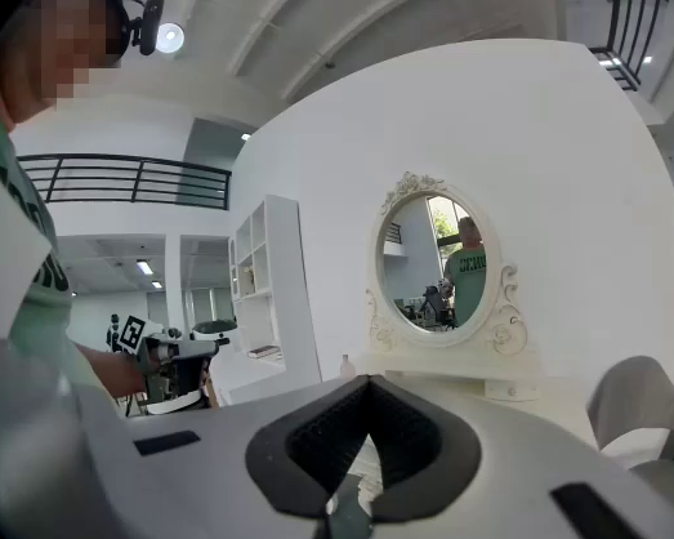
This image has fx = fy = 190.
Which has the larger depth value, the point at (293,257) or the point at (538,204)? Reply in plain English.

Comparing the point at (538,204) and the point at (293,257), the more distant object is the point at (293,257).

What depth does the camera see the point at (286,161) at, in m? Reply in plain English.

Along the camera's viewing axis, the point at (286,161) is 1.73 m out.

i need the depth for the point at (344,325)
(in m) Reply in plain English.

The distance from the camera to the point at (344,325) comes out to 1.09 m.

